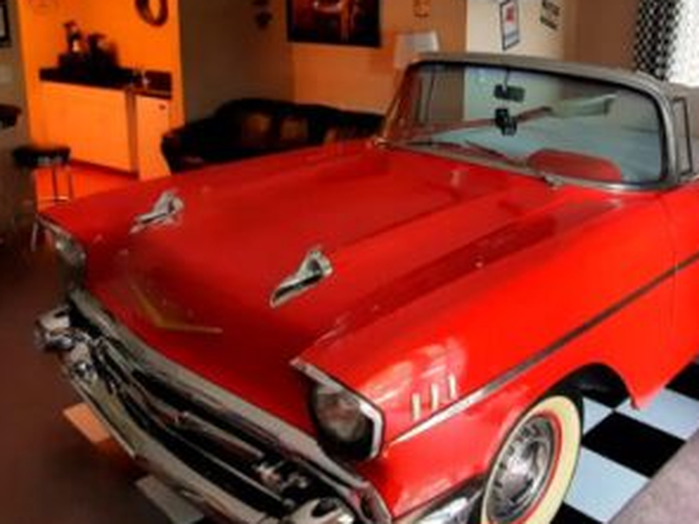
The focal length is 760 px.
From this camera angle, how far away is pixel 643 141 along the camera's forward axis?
2.67 m

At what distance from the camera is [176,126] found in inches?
280

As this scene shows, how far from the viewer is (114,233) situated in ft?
8.24

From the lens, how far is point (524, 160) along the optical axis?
280 cm

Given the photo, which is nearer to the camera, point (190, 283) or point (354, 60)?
point (190, 283)

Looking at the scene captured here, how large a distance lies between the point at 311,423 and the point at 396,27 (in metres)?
5.16

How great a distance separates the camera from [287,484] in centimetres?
182

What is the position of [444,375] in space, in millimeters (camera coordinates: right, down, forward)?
(215, 253, 1702)

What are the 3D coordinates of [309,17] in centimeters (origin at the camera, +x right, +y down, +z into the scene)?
(-35, -222, 691)

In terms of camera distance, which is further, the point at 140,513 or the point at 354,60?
the point at 354,60

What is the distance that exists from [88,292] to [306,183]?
83 cm

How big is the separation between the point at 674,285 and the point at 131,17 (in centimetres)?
712

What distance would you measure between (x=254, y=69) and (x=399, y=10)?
1836 mm

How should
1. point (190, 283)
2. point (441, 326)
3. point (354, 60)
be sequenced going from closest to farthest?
point (441, 326) < point (190, 283) < point (354, 60)

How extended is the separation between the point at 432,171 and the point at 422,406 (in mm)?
1359

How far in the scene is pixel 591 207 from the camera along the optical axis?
2428 mm

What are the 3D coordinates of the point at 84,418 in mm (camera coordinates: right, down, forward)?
(-1023, 606, 3117)

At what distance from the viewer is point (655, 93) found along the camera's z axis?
2.57 meters

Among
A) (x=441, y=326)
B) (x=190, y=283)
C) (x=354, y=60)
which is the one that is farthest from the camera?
(x=354, y=60)

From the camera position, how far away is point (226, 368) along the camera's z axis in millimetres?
1941

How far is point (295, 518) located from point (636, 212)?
1.44 meters

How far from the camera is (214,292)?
203 centimetres

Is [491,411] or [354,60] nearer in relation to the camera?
[491,411]
